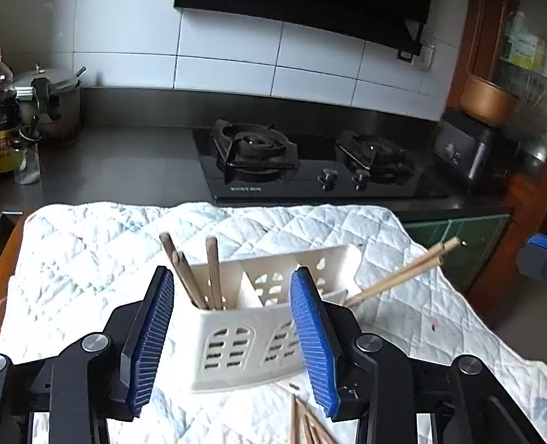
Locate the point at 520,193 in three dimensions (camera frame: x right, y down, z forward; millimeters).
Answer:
(946, -81, 1086)

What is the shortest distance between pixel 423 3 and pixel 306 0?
47.3 centimetres

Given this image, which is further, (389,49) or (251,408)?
(389,49)

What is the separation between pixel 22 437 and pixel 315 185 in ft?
2.82

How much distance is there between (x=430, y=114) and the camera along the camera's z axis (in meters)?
1.39

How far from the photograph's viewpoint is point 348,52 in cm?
111.5

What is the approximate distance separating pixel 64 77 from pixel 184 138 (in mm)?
394

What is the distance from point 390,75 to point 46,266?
1.29m

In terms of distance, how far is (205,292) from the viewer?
322 millimetres

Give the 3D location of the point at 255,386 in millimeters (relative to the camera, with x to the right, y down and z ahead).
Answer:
(-16, 185, 363)

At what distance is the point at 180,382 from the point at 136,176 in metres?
0.52

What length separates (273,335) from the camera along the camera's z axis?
1.027 feet

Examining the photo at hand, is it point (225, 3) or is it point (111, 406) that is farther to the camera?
point (225, 3)

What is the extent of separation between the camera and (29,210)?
1.778 feet

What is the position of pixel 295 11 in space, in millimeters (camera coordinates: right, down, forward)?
(82, -630, 919)

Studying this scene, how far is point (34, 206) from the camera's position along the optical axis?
55.8cm

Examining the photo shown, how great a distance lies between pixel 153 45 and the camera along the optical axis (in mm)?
905

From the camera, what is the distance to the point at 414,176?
106.5cm

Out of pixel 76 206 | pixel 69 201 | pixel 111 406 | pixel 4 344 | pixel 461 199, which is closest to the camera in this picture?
pixel 111 406

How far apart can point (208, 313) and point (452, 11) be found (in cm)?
151.6

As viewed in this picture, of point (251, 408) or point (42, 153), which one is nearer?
point (251, 408)

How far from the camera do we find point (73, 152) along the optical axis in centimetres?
76.6

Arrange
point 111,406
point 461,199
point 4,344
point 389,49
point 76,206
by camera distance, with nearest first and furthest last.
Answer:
point 111,406
point 4,344
point 76,206
point 461,199
point 389,49
